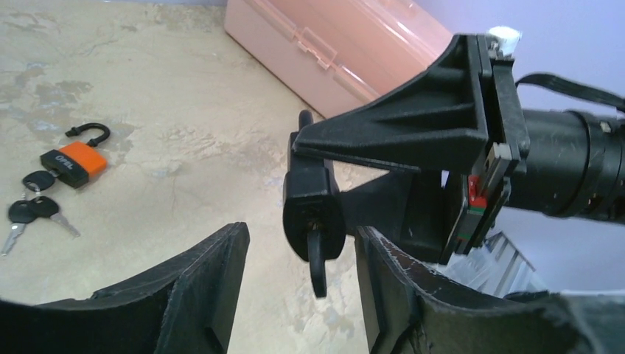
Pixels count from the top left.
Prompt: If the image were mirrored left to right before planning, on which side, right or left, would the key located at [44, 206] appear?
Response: right

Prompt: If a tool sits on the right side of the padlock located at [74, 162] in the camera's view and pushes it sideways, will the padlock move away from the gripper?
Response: yes

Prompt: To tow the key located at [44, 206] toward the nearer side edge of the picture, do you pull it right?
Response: no

